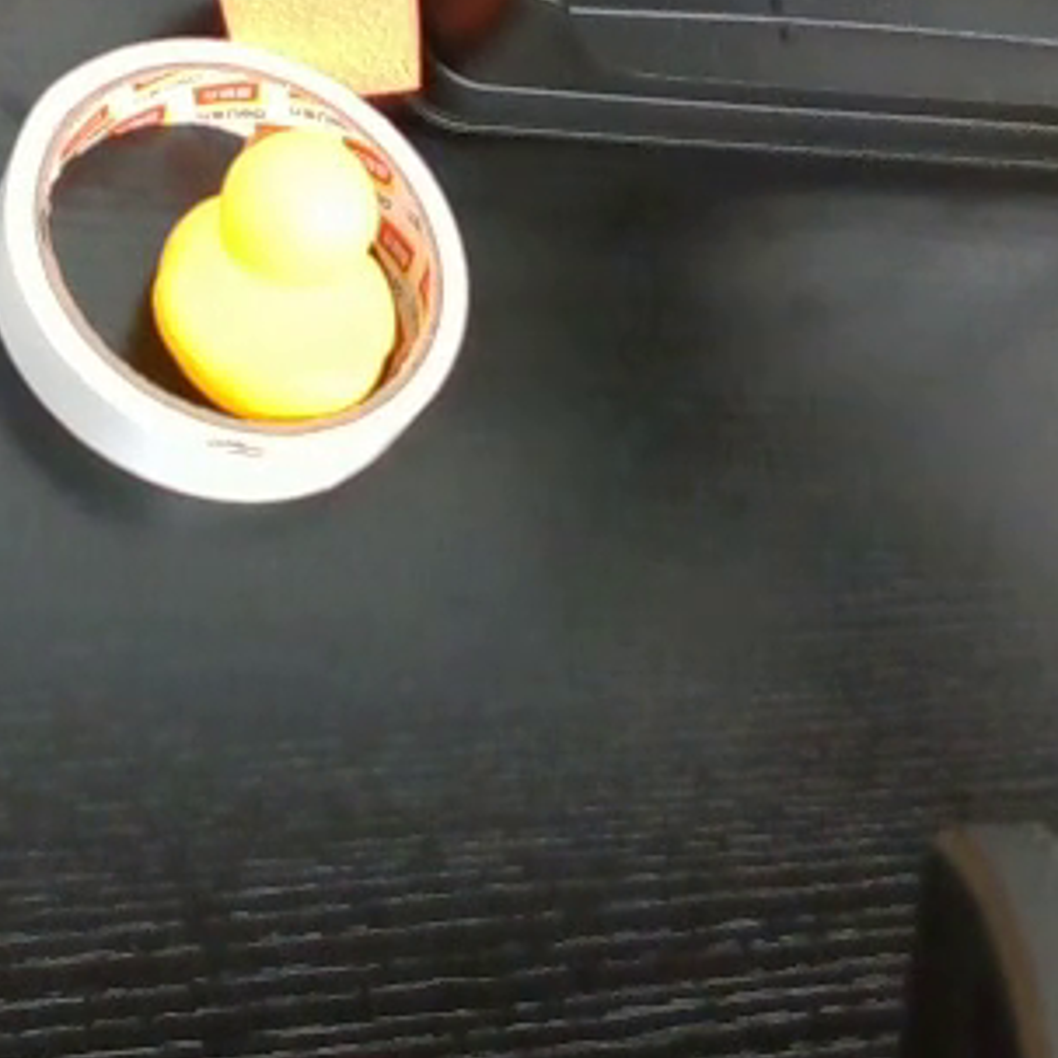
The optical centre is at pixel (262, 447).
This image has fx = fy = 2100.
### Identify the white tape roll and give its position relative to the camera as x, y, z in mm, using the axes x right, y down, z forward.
(-10, -75, 438)

